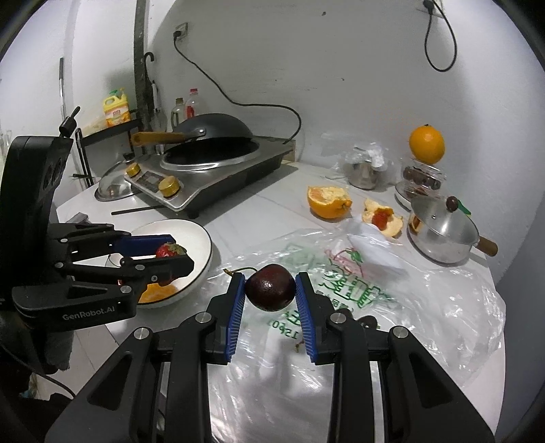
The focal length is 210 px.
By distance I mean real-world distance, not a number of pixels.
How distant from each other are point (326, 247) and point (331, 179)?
37.5cm

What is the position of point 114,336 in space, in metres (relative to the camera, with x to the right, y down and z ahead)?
(-0.207, 0.151, 0.191)

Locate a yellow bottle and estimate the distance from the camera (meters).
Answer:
(116,107), 0.752 meters

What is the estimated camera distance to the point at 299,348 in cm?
20.5

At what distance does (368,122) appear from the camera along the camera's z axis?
517mm

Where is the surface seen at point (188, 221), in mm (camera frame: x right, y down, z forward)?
(-142, -2, 349)

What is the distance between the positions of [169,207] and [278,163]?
34.5cm

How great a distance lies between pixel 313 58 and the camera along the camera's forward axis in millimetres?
490

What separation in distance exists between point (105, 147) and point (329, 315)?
1384mm

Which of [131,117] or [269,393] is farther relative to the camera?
[131,117]

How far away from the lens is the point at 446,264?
0.289 meters

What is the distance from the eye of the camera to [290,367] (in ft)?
0.608

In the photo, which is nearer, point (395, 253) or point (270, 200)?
point (395, 253)

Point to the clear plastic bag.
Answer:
(408, 300)

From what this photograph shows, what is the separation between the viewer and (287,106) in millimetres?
622

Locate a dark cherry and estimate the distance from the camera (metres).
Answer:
(270, 288), 0.111 metres

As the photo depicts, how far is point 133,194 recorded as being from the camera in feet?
1.737

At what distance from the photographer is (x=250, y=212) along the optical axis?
0.437 meters

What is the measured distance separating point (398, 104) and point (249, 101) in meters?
0.511

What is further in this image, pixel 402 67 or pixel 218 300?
pixel 402 67
